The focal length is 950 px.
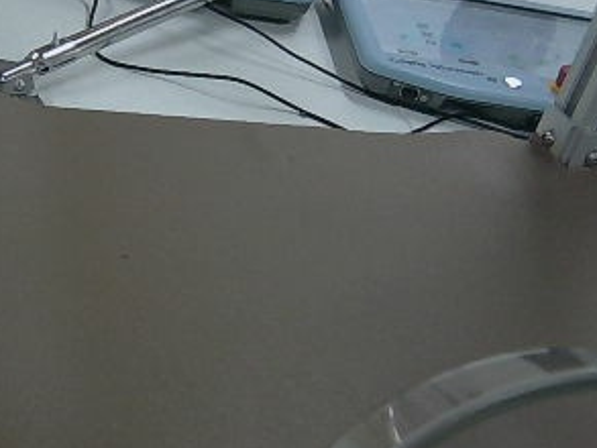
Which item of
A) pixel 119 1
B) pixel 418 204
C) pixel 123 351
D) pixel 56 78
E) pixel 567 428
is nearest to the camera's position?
pixel 567 428

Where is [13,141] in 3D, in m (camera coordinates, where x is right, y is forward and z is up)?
(-0.130, 0.420, 0.038)

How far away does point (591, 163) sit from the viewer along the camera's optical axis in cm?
53.9

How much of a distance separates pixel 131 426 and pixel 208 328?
59mm

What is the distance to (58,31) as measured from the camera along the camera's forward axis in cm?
74.6

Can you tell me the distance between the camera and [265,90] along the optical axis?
29.26 inches

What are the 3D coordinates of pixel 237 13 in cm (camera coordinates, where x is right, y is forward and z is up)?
(-5.5, 84.3, 18.9)

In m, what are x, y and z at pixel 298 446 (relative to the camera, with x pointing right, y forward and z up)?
(0.000, 0.320, -0.074)

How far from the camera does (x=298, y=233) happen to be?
421 millimetres

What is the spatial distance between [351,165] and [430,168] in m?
0.045

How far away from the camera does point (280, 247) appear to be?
16.12 inches

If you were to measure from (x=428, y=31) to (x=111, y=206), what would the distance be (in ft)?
1.669

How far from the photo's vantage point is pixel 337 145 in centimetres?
49.3

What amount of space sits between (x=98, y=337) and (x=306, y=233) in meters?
0.120

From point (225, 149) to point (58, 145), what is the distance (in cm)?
8.2

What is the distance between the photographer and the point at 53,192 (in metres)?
0.399

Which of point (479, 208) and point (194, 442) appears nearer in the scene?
point (194, 442)

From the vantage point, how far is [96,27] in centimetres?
70.5

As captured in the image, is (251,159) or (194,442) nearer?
(194,442)

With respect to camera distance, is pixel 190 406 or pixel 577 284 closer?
pixel 190 406

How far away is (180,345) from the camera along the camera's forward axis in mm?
344

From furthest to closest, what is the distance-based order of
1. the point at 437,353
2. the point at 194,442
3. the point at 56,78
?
1. the point at 56,78
2. the point at 437,353
3. the point at 194,442

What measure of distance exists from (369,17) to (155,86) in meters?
0.228
